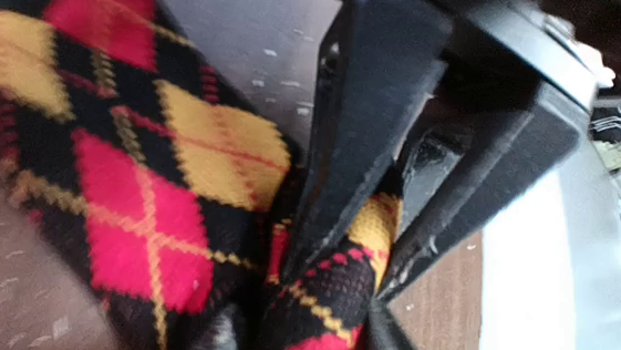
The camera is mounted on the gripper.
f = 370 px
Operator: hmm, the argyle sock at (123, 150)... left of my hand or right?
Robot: left
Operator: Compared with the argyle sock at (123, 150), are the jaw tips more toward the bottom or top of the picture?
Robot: bottom
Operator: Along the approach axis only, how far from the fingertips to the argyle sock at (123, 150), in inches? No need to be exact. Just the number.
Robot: 1
